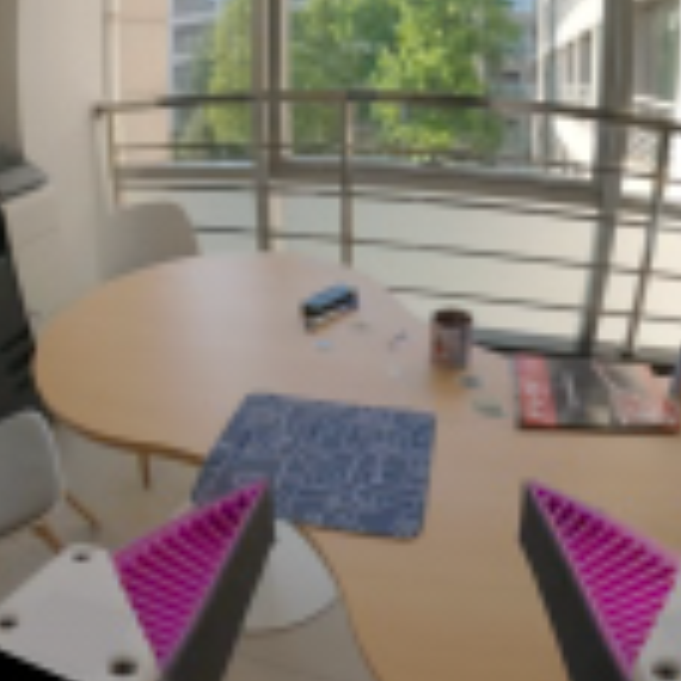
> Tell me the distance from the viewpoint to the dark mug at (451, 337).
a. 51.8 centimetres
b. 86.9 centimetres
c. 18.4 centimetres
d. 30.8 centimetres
b
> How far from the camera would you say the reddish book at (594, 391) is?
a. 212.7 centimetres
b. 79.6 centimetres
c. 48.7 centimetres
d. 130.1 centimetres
b
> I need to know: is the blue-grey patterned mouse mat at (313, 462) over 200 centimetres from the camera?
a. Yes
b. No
b
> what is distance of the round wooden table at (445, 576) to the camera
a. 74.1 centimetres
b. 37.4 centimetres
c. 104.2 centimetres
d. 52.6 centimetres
d
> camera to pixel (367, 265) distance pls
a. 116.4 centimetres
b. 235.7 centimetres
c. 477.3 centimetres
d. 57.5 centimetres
b
